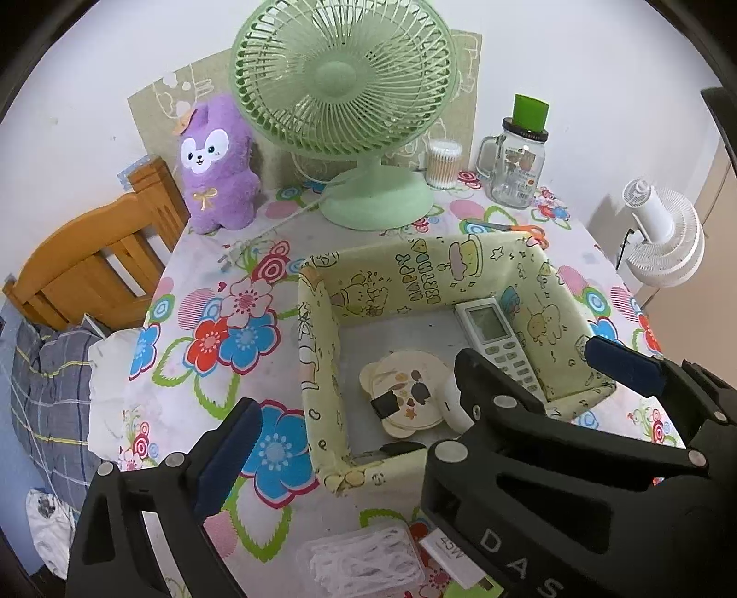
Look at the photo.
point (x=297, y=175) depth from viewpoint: 0.446 m
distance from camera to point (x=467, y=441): 0.063 m
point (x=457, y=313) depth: 0.257 m
